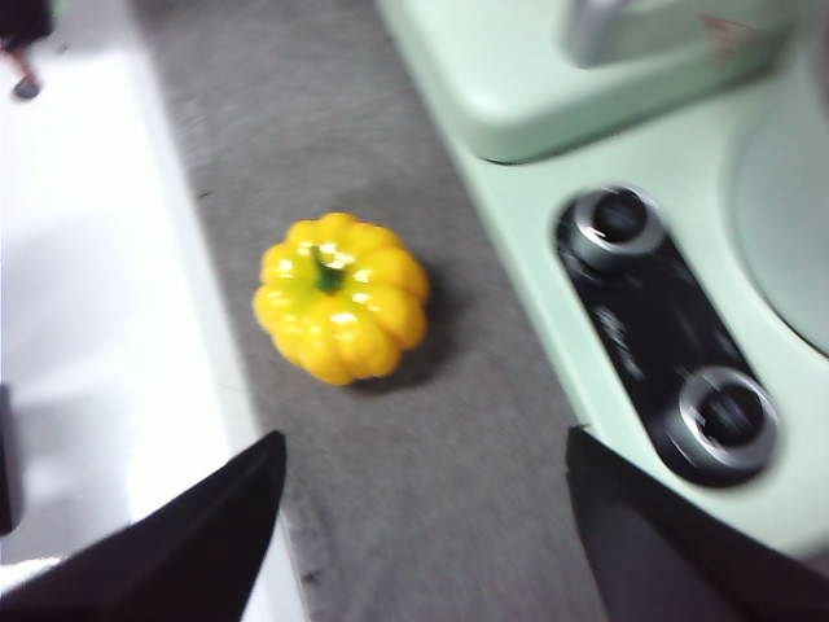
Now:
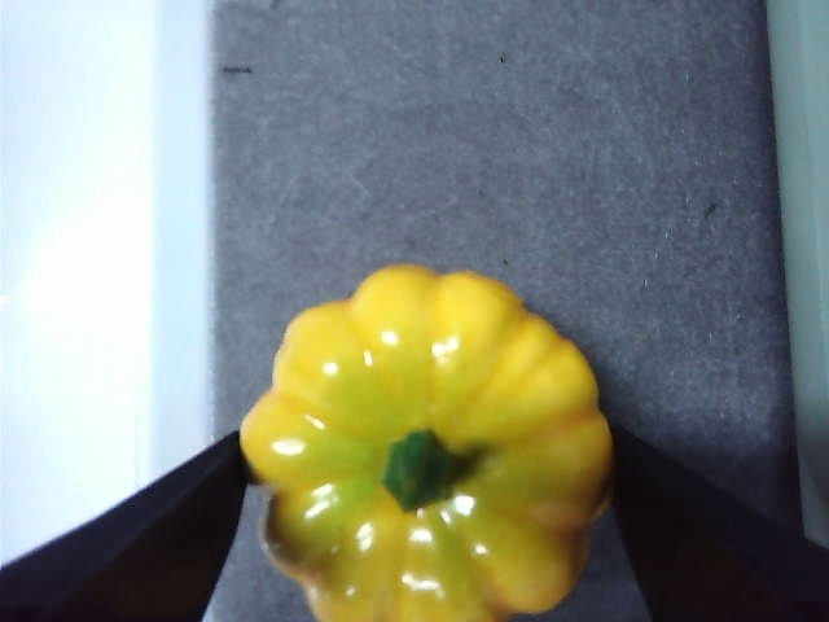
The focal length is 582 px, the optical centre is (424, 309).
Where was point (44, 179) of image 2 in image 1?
[122, 271]
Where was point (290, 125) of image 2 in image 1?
[238, 208]
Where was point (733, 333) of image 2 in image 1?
[472, 227]
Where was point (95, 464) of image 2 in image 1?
[182, 393]
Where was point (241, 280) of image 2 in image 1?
[233, 283]
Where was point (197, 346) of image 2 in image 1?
[220, 320]
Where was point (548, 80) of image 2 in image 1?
[352, 152]
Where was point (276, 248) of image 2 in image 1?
[246, 263]
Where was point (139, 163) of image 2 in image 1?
[168, 249]
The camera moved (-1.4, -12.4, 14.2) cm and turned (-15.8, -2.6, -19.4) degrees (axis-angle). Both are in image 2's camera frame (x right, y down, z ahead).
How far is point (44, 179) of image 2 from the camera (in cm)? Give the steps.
Same point in image 1: (122, 271)
Lens distortion: small
Without the rotation = (122, 271) rotated by (15.8, 2.6, 19.4) degrees = (190, 5)
Parallax in y = 5 - 179 = -174 px
Pixels from centre = 5 - 309 = -304 px
Depth = (focal length * move down - pixels from centre * move ahead) / parallax = (582 * (-12.4) - (-304) * 14.2) / (-174) = (-7216.8 - (-4316.8)) / (-174) = -2900 / (-174) = 16.7 cm
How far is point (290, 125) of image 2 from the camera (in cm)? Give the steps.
Same point in image 1: (238, 208)
Lens distortion: small
Without the rotation = (238, 208) rotated by (15.8, 2.6, 19.4) degrees = (325, -25)
Parallax in y = -25 - 125 = -150 px
Pixels from centre = -25 - 309 = -334 px
Depth = (focal length * move down - pixels from centre * move ahead) / parallax = (582 * (-12.4) - (-334) * 14.2) / (-150) = (-7216.8 - (-4742.8)) / (-150) = -2474 / (-150) = 16.5 cm
